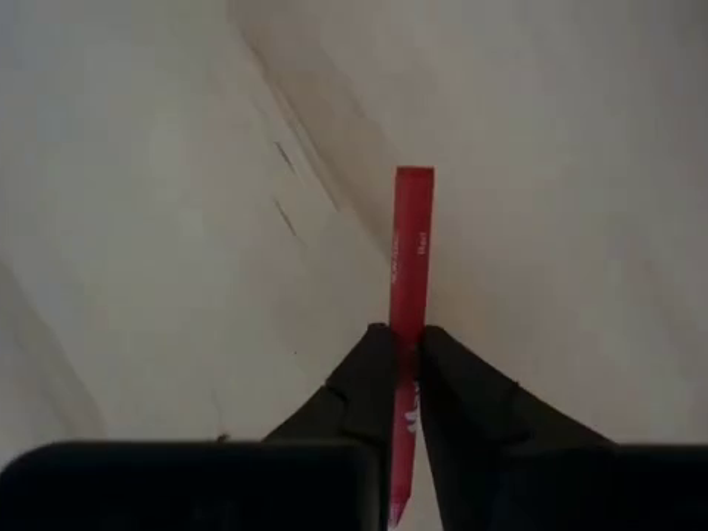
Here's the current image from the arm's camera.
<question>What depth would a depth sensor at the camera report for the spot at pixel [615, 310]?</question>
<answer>About 15.6 cm</answer>
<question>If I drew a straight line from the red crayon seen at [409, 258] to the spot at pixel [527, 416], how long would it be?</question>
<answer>About 4.5 cm</answer>
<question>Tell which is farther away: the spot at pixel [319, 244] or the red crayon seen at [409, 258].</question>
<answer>The spot at pixel [319, 244]</answer>
